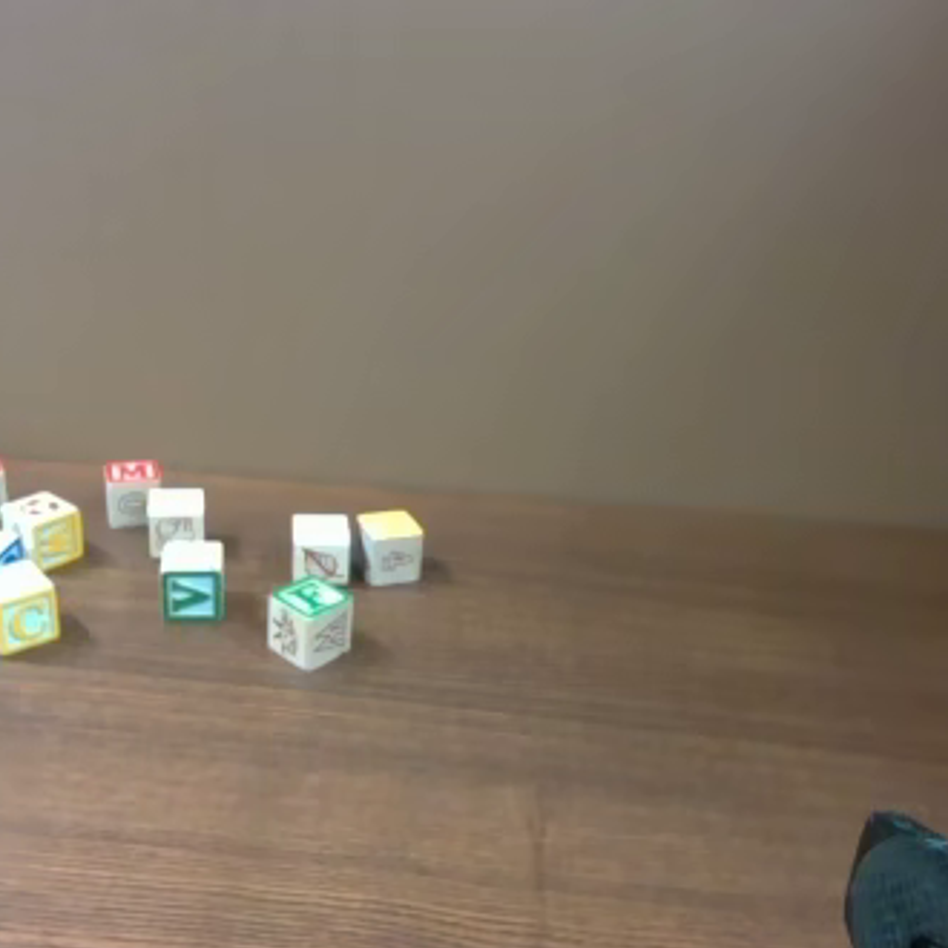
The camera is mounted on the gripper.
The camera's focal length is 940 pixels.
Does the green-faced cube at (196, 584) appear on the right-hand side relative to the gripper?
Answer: no
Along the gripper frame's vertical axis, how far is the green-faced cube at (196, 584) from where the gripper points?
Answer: 15.2 centimeters down
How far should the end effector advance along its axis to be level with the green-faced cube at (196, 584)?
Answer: 33.5 centimeters
